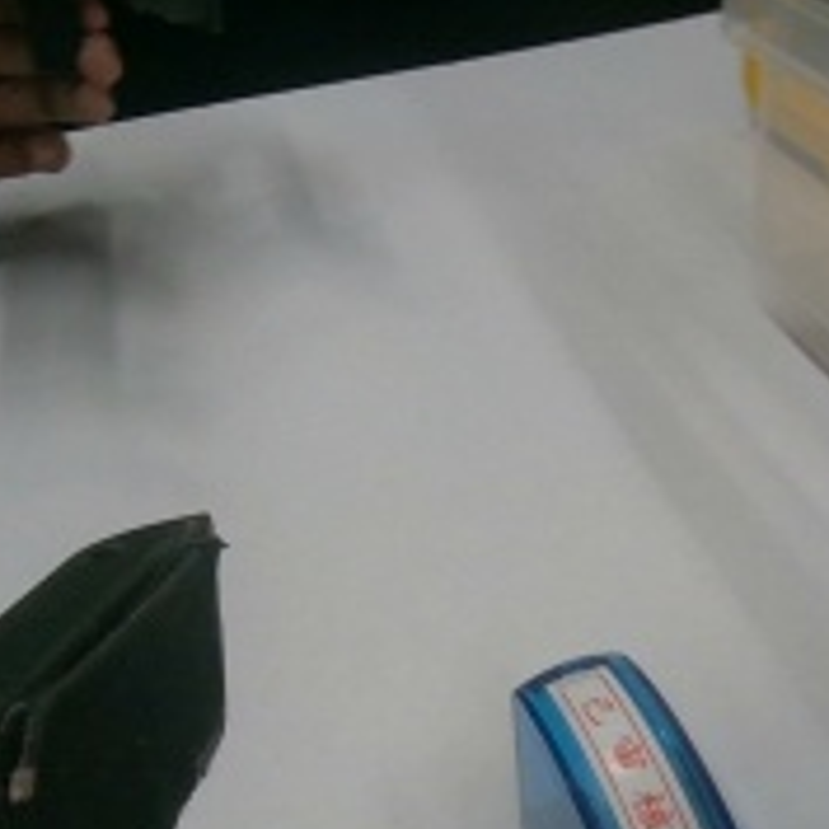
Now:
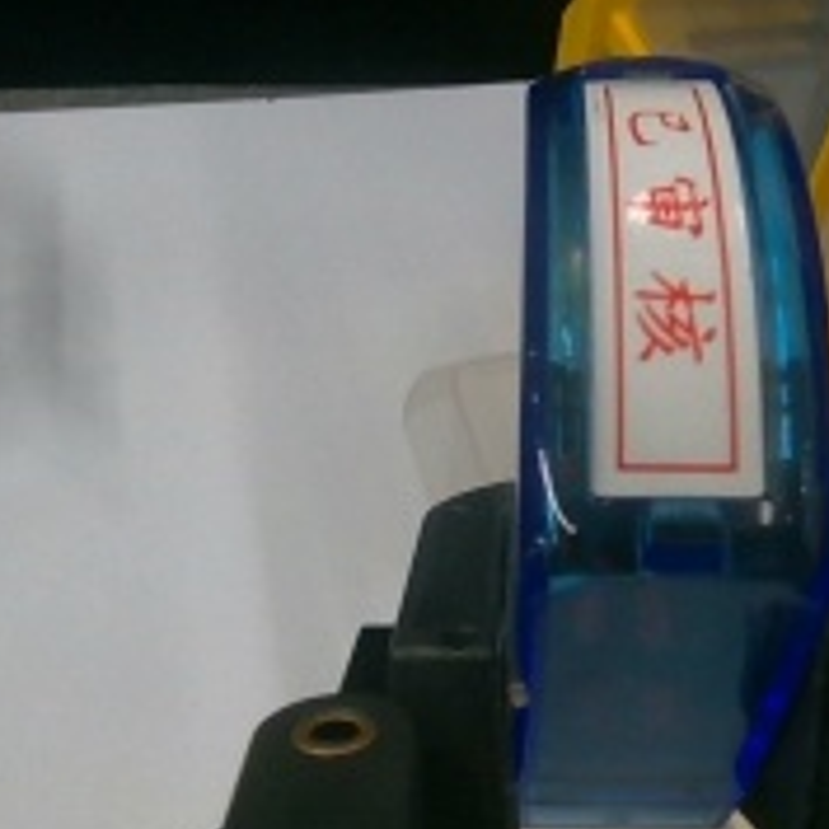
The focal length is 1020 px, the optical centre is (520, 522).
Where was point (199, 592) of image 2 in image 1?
[504, 346]
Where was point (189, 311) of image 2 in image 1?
[428, 182]
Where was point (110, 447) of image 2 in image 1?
[386, 270]
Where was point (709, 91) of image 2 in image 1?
moved
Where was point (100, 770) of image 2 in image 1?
[454, 472]
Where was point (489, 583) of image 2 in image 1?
on the gripper
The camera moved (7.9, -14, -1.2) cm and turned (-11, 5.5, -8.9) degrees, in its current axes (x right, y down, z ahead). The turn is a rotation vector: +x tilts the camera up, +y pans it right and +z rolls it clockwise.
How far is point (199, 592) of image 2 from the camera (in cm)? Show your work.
In image 1: (504, 346)
Lens distortion: small
With the camera's turn undone = (504, 346) rotated by (11, -5.5, 8.9) degrees = (447, 126)
Shift in y = 126 - 592 = -466 px
Pixels from centre = 126 - 522 = -396 px
Depth = (focal length × move down - pixels from centre × move ahead) / shift = (1020 × (-14) - (-396) × (-1.2)) / (-466) = (-14280 - 475.2) / (-466) = -14755.2 / (-466) = 31.7 cm
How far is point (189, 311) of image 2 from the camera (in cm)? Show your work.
In image 1: (428, 182)
Lens distortion: small
With the camera's turn undone = (428, 182) rotated by (11, -5.5, 8.9) degrees = (391, -78)
Shift in y = -78 - 311 = -389 px
Pixels from centre = -78 - 522 = -600 px
Depth = (focal length × move down - pixels from centre × move ahead) / shift = (1020 × (-14) - (-600) × (-1.2)) / (-389) = (-14280 - 720) / (-389) = -15000 / (-389) = 38.6 cm
